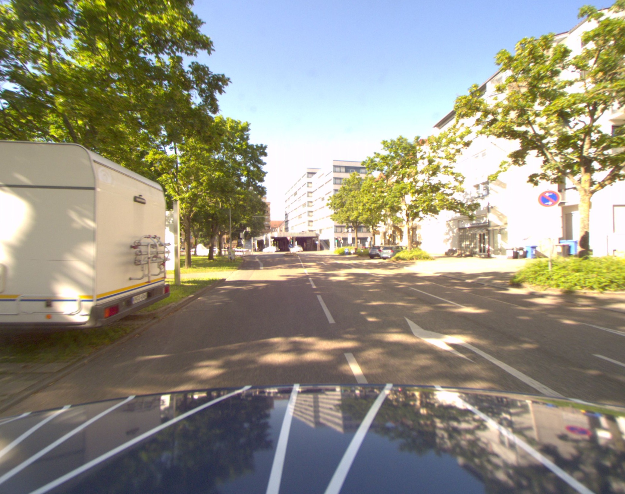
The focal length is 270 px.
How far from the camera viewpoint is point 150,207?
508cm

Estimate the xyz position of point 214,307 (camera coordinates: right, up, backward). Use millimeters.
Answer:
(-2763, -1695, -7505)

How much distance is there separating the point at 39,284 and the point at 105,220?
1125 mm

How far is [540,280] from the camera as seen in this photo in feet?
32.5

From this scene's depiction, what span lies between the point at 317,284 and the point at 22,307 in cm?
888

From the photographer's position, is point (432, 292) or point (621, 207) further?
point (621, 207)

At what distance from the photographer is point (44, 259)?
3390mm

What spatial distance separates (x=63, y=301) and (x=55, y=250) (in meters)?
0.68

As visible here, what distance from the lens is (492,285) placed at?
457 inches

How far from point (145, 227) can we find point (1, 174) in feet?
6.23

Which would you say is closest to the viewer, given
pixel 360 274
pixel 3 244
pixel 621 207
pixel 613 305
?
pixel 3 244

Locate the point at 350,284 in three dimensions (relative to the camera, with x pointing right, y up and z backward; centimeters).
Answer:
(152, -155, -1145)

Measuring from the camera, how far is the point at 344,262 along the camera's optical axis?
25.6 metres

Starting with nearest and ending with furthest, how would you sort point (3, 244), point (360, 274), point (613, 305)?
point (3, 244), point (613, 305), point (360, 274)

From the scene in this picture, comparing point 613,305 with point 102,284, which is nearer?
point 102,284

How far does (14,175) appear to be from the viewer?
332 cm

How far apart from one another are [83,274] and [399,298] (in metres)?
7.79

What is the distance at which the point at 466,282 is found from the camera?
12.7 meters

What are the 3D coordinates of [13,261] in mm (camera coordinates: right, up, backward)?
(-3888, -182, -3340)

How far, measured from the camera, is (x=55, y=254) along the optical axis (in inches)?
134

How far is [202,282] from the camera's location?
12.1 metres

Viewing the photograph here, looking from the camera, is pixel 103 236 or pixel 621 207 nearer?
pixel 103 236

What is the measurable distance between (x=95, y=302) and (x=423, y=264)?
21340 millimetres
